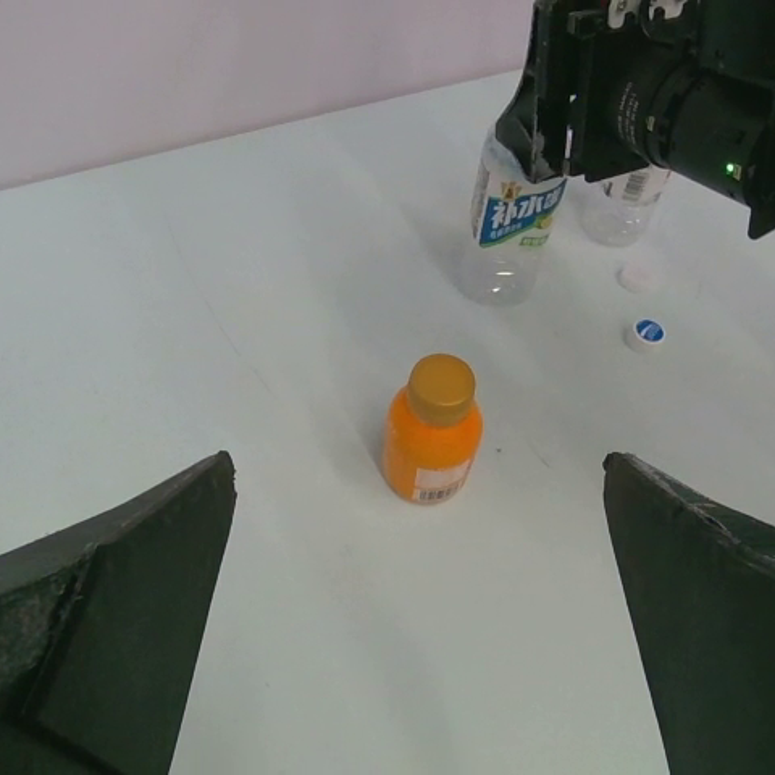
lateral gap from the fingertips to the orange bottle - Right 0.6 cm.
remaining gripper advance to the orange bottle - 14.4 cm.
